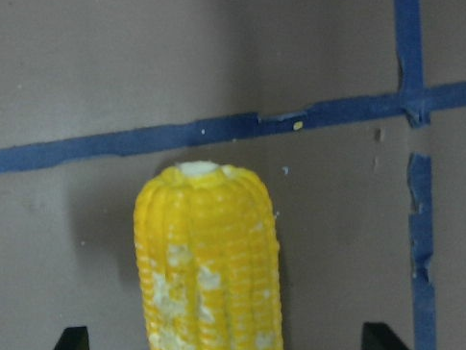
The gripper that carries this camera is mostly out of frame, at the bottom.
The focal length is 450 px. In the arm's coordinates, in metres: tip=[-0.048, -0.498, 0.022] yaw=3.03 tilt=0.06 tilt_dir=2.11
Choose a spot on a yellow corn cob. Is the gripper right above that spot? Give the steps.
Yellow corn cob: at (207, 245)
Where the gripper would land: (221, 335)
Offset right in the image ≈ -0.006 m
Offset up in the image ≈ 0.041 m
Image right, in the arm's axes = (cos(yaw), sin(yaw)) = (cos(3.03), sin(3.03)) = (-0.994, 0.111)
Image up, in the arm's axes = (-sin(yaw), cos(yaw)) = (-0.111, -0.994)
Move = offset right · image right + offset up · image up = -0.006 · (-0.994, 0.111) + 0.041 · (-0.111, -0.994) = (0.001, -0.041) m
Goal = tip + move = (-0.048, -0.498) + (0.001, -0.041) = (-0.047, -0.539) m
Length of the move = √(0.001² + (-0.041)²) = 0.041 m
Lined up (within 0.02 m)? 0.041 ≥ 0.02, so no
